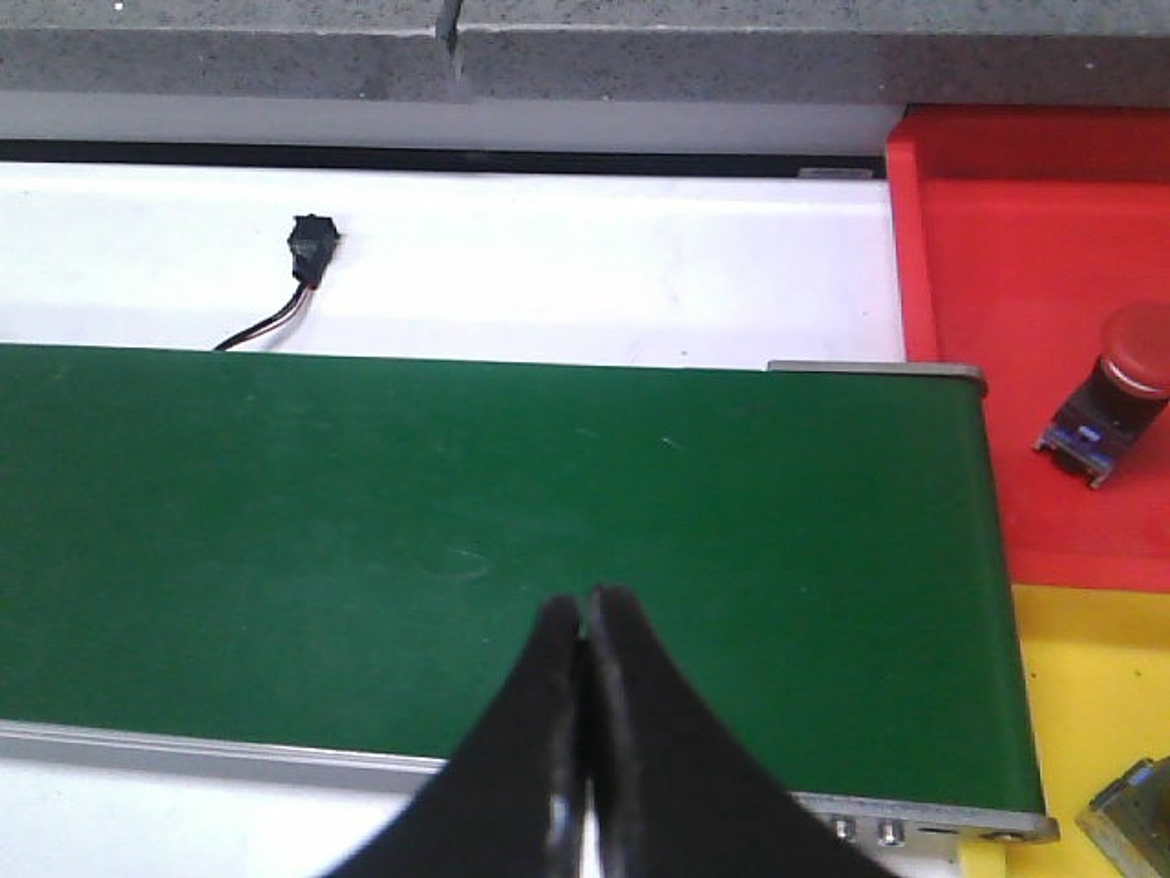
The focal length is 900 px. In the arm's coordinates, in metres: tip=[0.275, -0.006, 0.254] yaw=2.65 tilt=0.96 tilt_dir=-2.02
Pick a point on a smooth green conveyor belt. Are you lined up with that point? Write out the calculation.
Smooth green conveyor belt: pixel (262, 547)
Spot straight below the gripper: (642, 873)
Offset right in the image ~ -0.127 m
Offset up in the image ~ 0.104 m
Image right, in the arm's axes = (cos(yaw), sin(yaw)) = (cos(2.65), sin(2.65)) = (-0.882, 0.472)
Image up, in the arm's axes = (-sin(yaw), cos(yaw)) = (-0.472, -0.882)
Move = offset right * image right + offset up * image up = -0.127 * (-0.882, 0.472) + 0.104 * (-0.472, -0.882) = (0.063, -0.152) m
Target = tip + move = (0.275, -0.006) + (0.063, -0.152) = (0.338, -0.158) m
Distance to move = sqrt(0.063**2 + (-0.152)**2) = 0.165 m
Lined up (within 0.02 m)? 0.165 >= 0.02, so no
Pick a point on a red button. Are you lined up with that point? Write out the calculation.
Red button: pixel (1136, 339)
Spot straight below the gripper: (642, 873)
Offset right in the image ~ 0.185 m
Offset up in the image ~ 0.165 m
Image right, in the arm's axes = (cos(yaw), sin(yaw)) = (cos(2.65), sin(2.65)) = (-0.882, 0.472)
Image up, in the arm's axes = (-sin(yaw), cos(yaw)) = (-0.472, -0.882)
Move = offset right * image right + offset up * image up = 0.185 * (-0.882, 0.472) + 0.165 * (-0.472, -0.882) = (-0.241, -0.058) m
Target = tip + move = (0.275, -0.006) + (-0.241, -0.058) = (0.034, -0.064) m
Distance to move = sqrt((-0.241)**2 + (-0.058)**2) = 0.248 m
Lined up (within 0.02 m)? 0.248 >= 0.02, so no
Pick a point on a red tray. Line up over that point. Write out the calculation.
Red tray: pixel (1030, 211)
Spot straight below the gripper: (642, 873)
Offset right in the image ~ 0.208 m
Offset up in the image ~ 0.302 m
Image right, in the arm's axes = (cos(yaw), sin(yaw)) = (cos(2.65), sin(2.65)) = (-0.882, 0.472)
Image up, in the arm's axes = (-sin(yaw), cos(yaw)) = (-0.472, -0.882)
Move = offset right * image right + offset up * image up = 0.208 * (-0.882, 0.472) + 0.302 * (-0.472, -0.882) = (-0.326, -0.168) m
Target = tip + move = (0.275, -0.006) + (-0.326, -0.168) = (-0.051, -0.174) m
Distance to move = sqrt((-0.326)**2 + (-0.168)**2) = 0.367 m
Lined up already (within 0.02 m)? 0.367 >= 0.02, so no
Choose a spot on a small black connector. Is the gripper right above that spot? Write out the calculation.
Small black connector: pixel (315, 236)
Spot straight below the gripper: (642, 873)
Offset right in the image ~ -0.154 m
Offset up in the image ~ 0.305 m
Image right, in the arm's axes = (cos(yaw), sin(yaw)) = (cos(2.65), sin(2.65)) = (-0.882, 0.472)
Image up, in the arm's axes = (-sin(yaw), cos(yaw)) = (-0.472, -0.882)
Move = offset right * image right + offset up * image up = -0.154 * (-0.882, 0.472) + 0.305 * (-0.472, -0.882) = (-0.008, -0.342) m
Target = tip + move = (0.275, -0.006) + (-0.008, -0.342) = (0.267, -0.348) m
Distance to move = sqrt((-0.008)**2 + (-0.342)**2) = 0.342 m
Lined up (within 0.02 m)? 0.342 >= 0.02, so no
